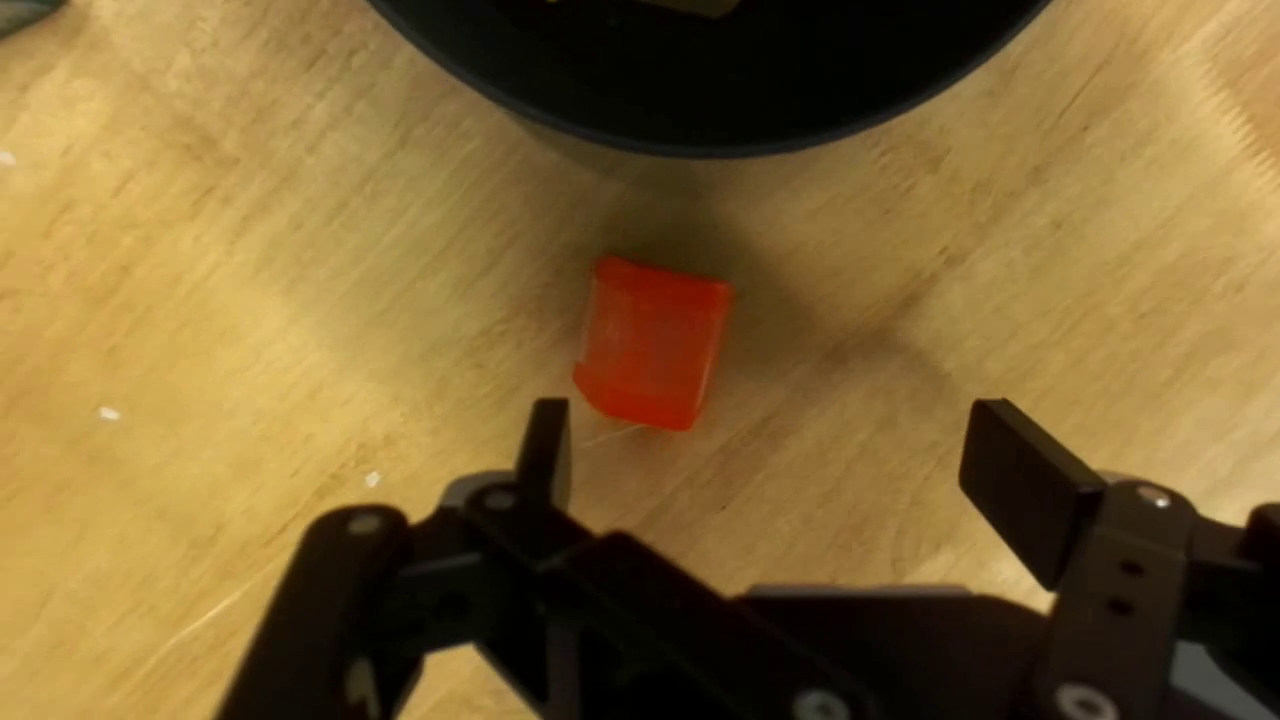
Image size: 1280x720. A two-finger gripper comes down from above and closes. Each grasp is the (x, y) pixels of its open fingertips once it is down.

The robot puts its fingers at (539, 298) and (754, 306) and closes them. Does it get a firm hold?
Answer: Yes

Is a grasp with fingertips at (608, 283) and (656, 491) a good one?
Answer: No

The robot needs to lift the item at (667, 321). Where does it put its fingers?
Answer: [[547, 310], [740, 347]]

